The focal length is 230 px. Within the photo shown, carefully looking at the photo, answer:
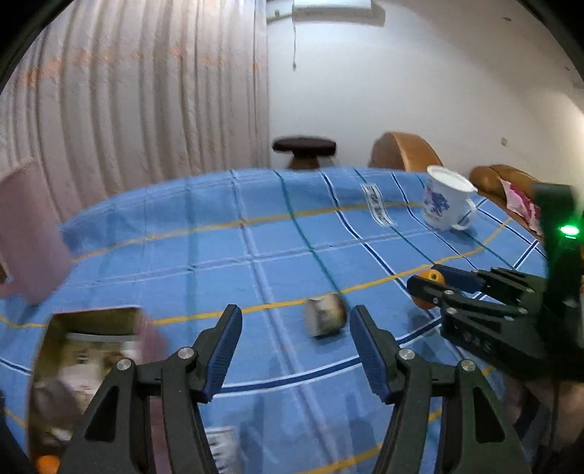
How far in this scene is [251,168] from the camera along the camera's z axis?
217.0 cm

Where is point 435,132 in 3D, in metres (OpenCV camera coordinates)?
(1.595, -1.327, 1.883)

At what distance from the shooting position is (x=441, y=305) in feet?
0.43

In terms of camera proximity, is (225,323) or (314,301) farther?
(314,301)

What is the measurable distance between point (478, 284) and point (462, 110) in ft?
9.17

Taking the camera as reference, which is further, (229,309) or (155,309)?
(155,309)

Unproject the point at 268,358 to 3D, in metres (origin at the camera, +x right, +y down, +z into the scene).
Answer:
(-0.021, 0.090, 0.172)

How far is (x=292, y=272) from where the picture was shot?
0.26 m

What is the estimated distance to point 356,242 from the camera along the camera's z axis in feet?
1.02

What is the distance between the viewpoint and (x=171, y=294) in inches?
8.78

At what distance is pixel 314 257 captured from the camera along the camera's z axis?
0.924 ft

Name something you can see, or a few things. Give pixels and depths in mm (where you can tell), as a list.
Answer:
- tin (91, 350)
- jar (325, 319): 178 mm

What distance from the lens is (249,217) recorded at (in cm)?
33.7

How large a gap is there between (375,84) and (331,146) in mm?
970

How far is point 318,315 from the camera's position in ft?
0.58

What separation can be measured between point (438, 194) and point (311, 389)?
357 mm

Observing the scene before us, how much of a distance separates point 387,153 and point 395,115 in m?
1.01

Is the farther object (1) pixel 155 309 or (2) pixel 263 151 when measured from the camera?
(2) pixel 263 151
